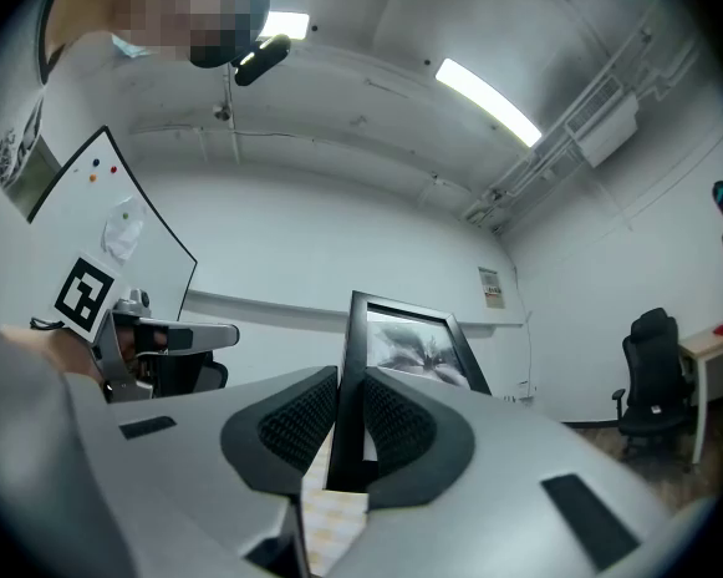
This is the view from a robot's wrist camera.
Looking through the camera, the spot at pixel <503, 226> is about 264.1 cm away.
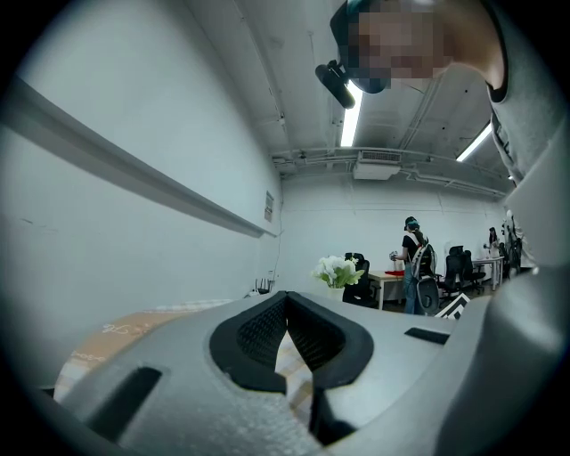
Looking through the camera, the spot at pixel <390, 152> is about 212.2 cm away.
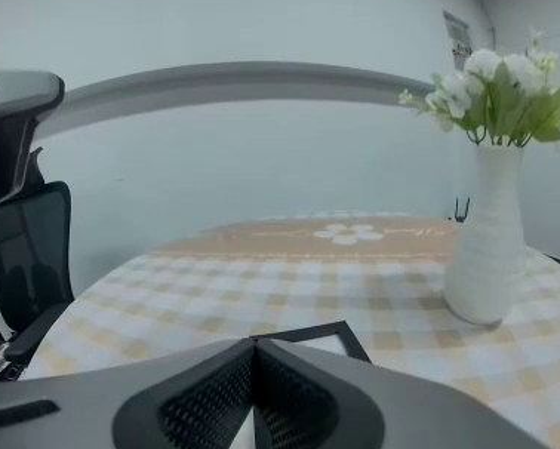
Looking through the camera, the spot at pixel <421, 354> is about 20.4 cm away.
